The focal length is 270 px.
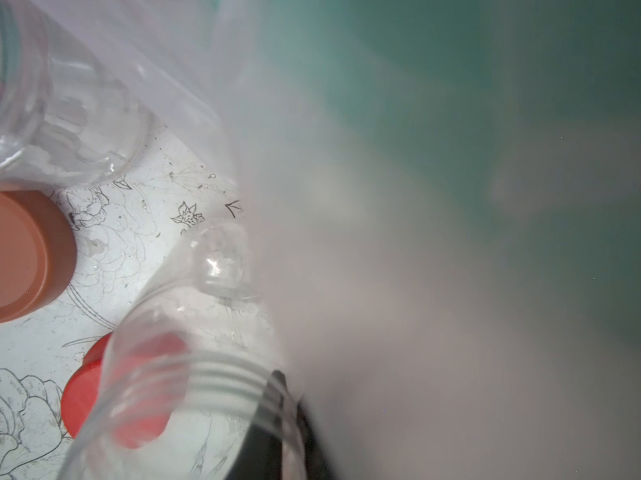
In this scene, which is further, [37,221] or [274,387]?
[37,221]

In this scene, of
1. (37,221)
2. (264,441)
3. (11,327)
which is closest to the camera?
(264,441)

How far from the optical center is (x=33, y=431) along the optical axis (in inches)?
6.95

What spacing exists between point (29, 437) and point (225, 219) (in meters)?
0.21

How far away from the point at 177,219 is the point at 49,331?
4.51 inches

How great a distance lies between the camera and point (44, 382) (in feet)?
0.57

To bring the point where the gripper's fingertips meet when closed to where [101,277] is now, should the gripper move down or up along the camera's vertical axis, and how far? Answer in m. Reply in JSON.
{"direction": "up", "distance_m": 0.025}

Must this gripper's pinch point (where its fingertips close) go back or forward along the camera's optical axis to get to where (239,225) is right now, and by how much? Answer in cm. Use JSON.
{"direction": "forward", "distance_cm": 9.1}

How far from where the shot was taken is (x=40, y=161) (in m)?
0.09

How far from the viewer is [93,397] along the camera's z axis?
0.15 meters

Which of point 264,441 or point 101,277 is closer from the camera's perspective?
point 264,441

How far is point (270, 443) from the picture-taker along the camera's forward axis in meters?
0.07

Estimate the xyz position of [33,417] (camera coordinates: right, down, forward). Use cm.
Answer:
(-20.6, 12.0, 17.5)

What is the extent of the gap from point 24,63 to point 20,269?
0.444 ft

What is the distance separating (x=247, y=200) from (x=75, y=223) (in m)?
0.11

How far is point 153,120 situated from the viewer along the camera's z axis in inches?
6.40

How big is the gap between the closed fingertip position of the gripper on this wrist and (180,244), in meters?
0.13

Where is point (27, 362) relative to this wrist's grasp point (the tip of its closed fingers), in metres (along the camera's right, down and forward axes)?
(-0.194, 0.031, 0.073)

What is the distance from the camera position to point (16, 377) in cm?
16.8

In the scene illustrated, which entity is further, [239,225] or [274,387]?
[239,225]

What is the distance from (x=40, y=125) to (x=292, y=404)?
11.8cm

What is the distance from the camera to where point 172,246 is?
178 mm

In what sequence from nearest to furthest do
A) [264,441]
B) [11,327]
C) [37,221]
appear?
[264,441] < [37,221] < [11,327]

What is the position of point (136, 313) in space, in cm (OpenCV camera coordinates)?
(-12.8, 4.8, 17.7)

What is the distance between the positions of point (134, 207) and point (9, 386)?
0.15 meters

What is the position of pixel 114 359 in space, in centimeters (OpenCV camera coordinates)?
(-12.8, 6.9, 15.6)

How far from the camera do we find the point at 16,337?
0.16 meters
